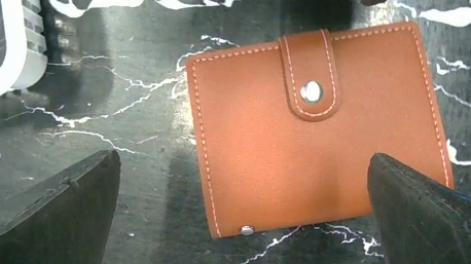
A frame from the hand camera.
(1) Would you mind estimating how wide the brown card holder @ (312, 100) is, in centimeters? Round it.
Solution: Width-wise, the brown card holder @ (312, 100) comes in at 10 cm.
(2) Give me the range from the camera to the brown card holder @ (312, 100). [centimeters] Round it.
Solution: Along the camera's viewing axis, the brown card holder @ (312, 100) is 19 cm out.
